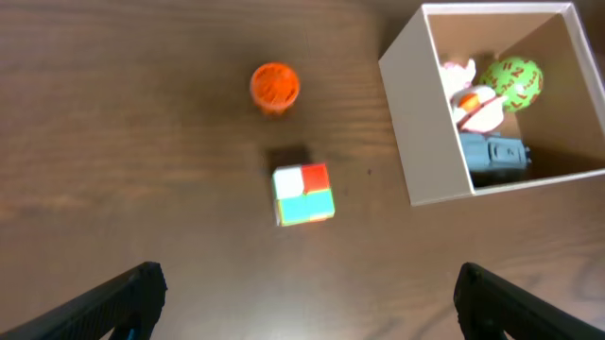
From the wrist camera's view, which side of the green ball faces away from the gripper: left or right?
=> right
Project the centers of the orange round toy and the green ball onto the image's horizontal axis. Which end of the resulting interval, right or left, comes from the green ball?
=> right
